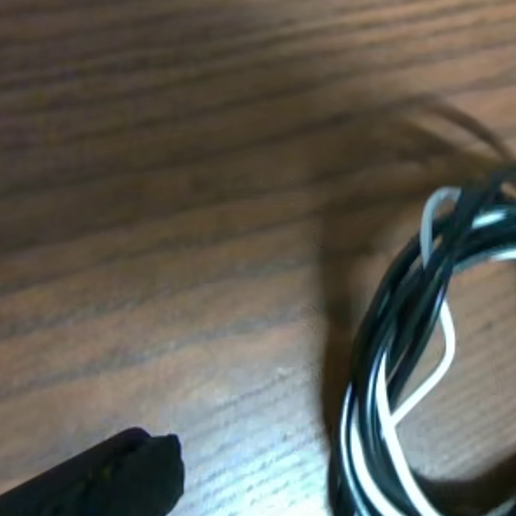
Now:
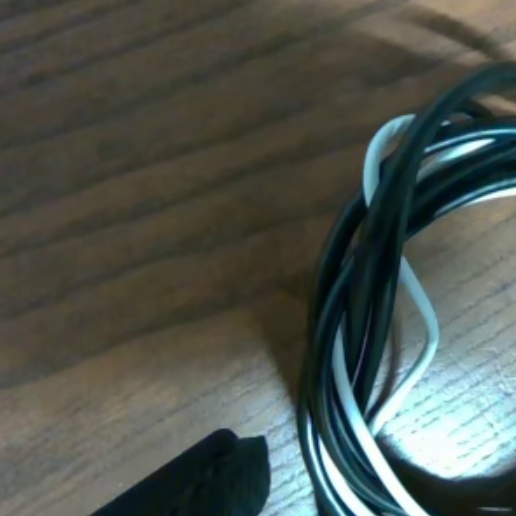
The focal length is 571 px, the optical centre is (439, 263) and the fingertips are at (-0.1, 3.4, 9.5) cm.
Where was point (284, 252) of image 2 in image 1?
[327, 282]
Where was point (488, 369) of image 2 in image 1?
[471, 392]
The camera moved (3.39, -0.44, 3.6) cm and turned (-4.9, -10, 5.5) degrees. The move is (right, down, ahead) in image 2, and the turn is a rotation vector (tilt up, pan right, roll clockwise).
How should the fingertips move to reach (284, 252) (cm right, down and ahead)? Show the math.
In image 1: (327, 282)
Lens distortion: small
Without the rotation = (327, 282) rotated by (4.9, 10, -5.5) degrees = (428, 239)
Parallax in x = 428 - 284 = 144 px
Pixels from centre = 428 - 439 = -11 px
Depth = (focal length · move right - pixels from centre · move ahead) / parallax = (571 · 3.39 - (-11) · 3.6) / 144 = (1935.69 - (-39.6)) / 144 = 1975.29 / 144 = 13.7 cm
Right of the camera = (x - centre x) · depth / focal length = (284 - 439) · 13.7 / 571 = -3.7 cm
Down from the camera = (y - centre y) · depth / focal length = (252 - 263) · 13.7 / 571 = -0.3 cm
From the fingertips = (right, down, depth) - fingertips = (-3.7, -0.3, 13.7) - (-0.1, 3.4, 9.5) = (-3.6, -3.7, 4.2) cm
Would the fingertips close on that exact spot? no
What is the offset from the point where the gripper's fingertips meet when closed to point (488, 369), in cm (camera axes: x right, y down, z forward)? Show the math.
In image 1: (471, 392)
Lens distortion: small
Without the rotation = (471, 392) rotated by (4.9, 10, -5.5) degrees = (582, 336)
Parallax in x = 582 - 488 = 94 px
Pixels from centre = 582 - 439 = 143 px
Depth = (focal length · move right - pixels from centre · move ahead) / parallax = (571 · 3.39 - 143 · 3.6) / 94 = (1935.69 - 514.8) / 94 = 1420.89 / 94 = 15.1 cm
Right of the camera = (x - centre x) · depth / focal length = (488 - 439) · 15.1 / 571 = 1.3 cm
Down from the camera = (y - centre y) · depth / focal length = (369 - 263) · 15.1 / 571 = 2.8 cm
From the fingertips = (right, down, depth) - fingertips = (1.3, 2.8, 15.1) - (-0.1, 3.4, 9.5) = (1.4, -0.6, 5.6) cm
Would the fingertips close on that exact spot? no
